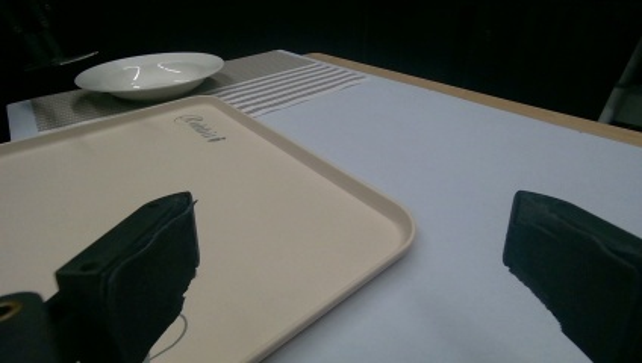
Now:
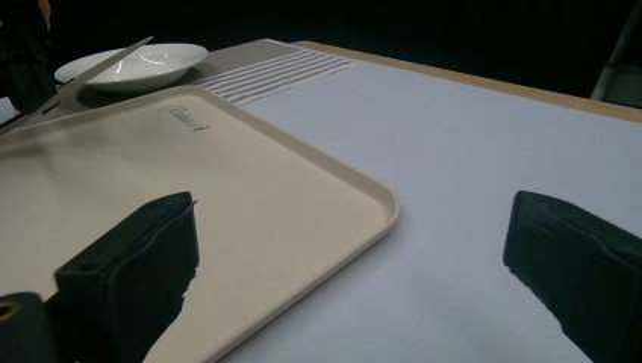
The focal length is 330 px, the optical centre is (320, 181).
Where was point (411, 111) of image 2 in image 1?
[424, 129]
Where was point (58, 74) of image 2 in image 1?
[78, 81]
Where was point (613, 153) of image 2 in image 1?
[628, 180]
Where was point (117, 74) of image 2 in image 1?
[134, 82]
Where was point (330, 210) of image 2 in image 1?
[346, 229]
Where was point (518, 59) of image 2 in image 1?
[527, 77]
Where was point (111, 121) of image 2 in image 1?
[128, 129]
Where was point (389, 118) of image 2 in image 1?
[403, 136]
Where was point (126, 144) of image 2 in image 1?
[143, 152]
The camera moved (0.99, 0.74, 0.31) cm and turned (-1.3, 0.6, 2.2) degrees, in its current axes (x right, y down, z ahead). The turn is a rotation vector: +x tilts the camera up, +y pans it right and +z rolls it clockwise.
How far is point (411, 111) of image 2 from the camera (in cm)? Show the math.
In image 1: (424, 129)
Lens distortion: small
Corrected for the turn = (424, 129) rotated by (1.3, -0.6, -2.2) degrees = (418, 118)
Disparity in x = 418 - 411 = 7 px, too small to triangulate
Depth by eye ≈ 38.6 cm
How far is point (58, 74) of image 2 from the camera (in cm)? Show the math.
In image 1: (78, 81)
Lens distortion: small
Corrected for the turn = (78, 81) rotated by (1.3, -0.6, -2.2) degrees = (67, 82)
Disparity in x = 67 - 58 = 9 px, too small to triangulate
Depth by eye ≈ 47.3 cm
